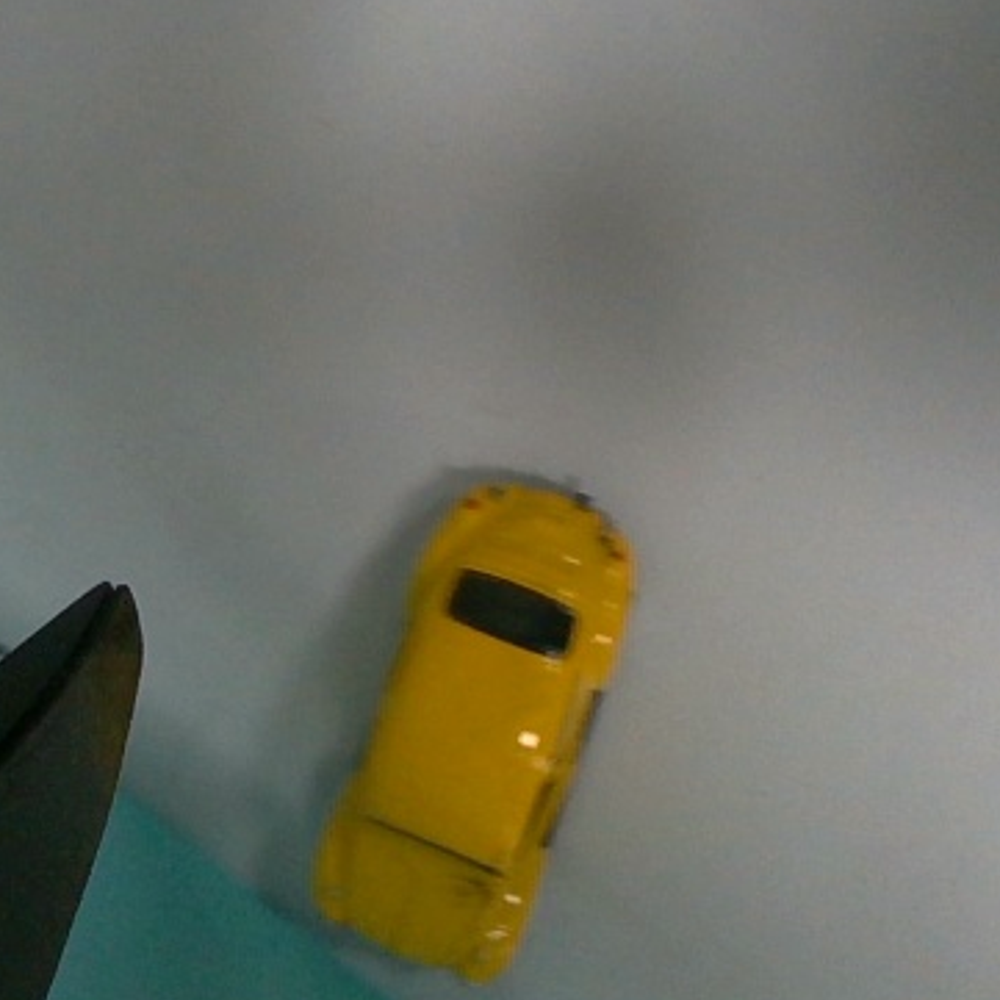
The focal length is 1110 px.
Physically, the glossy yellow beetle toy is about 9.6 centimeters in length.
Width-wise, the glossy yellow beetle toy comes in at 4.0 centimeters.
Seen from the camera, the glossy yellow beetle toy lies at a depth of 20.7 centimeters.
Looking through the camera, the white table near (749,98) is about 24.1 centimeters away.
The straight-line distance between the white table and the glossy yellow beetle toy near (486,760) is 14.8 centimeters.
